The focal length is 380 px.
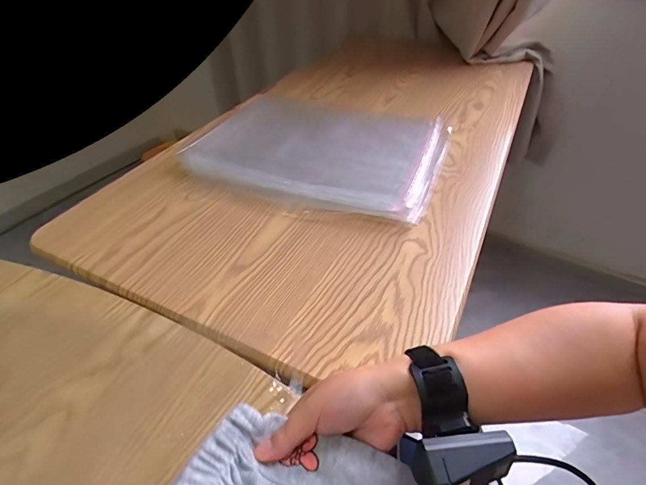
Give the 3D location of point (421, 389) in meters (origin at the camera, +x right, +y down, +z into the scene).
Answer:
(0.073, 0.110, 0.280)

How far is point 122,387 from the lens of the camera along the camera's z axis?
0.379m

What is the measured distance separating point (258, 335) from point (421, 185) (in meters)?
0.358

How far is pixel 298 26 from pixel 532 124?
0.839 metres

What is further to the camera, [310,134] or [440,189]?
[310,134]

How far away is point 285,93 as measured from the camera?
0.931 metres

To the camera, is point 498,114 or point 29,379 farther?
point 498,114

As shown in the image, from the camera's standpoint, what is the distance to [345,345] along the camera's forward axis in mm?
403

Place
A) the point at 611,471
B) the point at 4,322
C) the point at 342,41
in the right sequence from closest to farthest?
the point at 4,322, the point at 611,471, the point at 342,41

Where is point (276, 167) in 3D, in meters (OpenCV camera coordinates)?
(-0.079, -0.127, 0.642)

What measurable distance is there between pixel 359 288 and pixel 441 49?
998 millimetres

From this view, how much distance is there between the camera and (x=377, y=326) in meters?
0.419

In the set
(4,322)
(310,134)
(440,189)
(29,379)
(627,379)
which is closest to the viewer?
(627,379)

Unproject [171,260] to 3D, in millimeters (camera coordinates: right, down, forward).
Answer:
(-204, 24, 508)

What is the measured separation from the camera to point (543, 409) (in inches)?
11.57

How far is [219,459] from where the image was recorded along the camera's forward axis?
266mm

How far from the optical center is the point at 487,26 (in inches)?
39.36

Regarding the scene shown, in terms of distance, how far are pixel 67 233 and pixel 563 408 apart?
2.086 ft

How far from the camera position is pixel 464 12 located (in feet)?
3.440

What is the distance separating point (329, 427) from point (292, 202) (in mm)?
365

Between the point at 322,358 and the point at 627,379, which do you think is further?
the point at 322,358

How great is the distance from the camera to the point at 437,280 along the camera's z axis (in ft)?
1.541

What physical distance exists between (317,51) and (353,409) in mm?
1357
